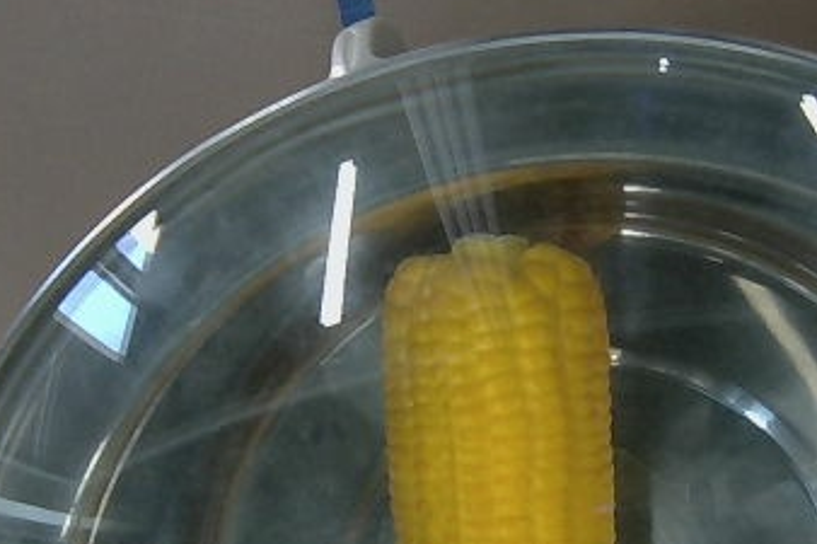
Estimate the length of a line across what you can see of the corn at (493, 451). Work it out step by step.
True size ≈ 4.7 cm
Edges: (390, 455), (610, 447)
Apparent size = √((610 − 390)² + (455 − 447)²) = 220 px
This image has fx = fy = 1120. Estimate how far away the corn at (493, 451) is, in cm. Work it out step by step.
Distance from the camera = focal length × true size / apparent size = 1120 × 4.7 / 220 = 23.9 cm
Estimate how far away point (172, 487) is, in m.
0.229
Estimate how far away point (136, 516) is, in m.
0.224
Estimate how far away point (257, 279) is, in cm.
21.0
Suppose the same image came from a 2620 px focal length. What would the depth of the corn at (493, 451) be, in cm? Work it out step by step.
Distance from the camera = focal length × true size / apparent size = 2620 × 4.7 / 220 = 56.0 cm
